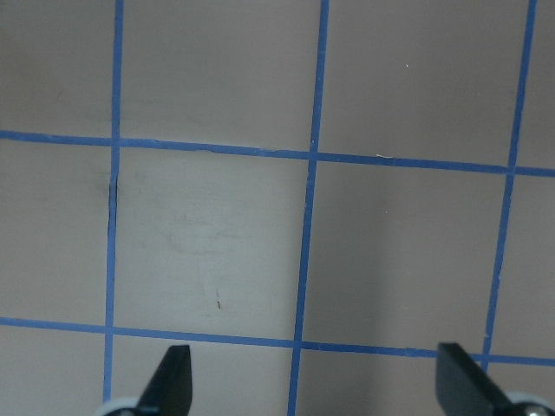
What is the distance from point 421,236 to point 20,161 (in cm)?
50.5

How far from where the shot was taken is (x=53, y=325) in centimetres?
51.2

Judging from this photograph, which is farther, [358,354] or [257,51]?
[358,354]

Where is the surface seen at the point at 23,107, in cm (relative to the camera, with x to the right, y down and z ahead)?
(-31.3, -12.2, 48.6)

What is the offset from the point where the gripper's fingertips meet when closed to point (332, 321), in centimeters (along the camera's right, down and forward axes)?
(5.3, 8.8, 35.0)

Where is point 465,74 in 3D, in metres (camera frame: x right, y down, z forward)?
(0.221, -0.160, 0.482)

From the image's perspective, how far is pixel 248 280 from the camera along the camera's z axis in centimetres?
50.6

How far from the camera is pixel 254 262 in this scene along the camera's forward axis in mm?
504

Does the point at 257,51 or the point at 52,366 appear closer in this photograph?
the point at 257,51

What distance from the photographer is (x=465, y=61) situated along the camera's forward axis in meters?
0.481

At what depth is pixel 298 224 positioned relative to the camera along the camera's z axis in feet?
1.639

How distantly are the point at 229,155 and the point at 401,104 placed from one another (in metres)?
0.219

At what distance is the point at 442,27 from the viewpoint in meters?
0.477

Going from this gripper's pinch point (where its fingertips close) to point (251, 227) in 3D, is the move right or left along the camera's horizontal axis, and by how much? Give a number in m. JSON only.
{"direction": "left", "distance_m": 0.049}

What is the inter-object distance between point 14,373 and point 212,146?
39.3 centimetres

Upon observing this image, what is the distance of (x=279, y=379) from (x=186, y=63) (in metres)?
0.412

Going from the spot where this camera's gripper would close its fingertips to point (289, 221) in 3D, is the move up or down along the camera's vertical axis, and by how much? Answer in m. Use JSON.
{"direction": "up", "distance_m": 0.041}

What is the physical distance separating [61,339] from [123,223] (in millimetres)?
173

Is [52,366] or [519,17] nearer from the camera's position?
[519,17]

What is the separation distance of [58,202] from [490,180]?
53.5 cm

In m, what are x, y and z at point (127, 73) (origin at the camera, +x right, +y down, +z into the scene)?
(-0.186, -0.162, 0.483)

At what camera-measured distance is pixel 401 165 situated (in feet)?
1.613

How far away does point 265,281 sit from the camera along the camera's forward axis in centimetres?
50.6

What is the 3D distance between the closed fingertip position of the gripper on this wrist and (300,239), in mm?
341

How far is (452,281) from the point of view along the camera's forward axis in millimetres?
506
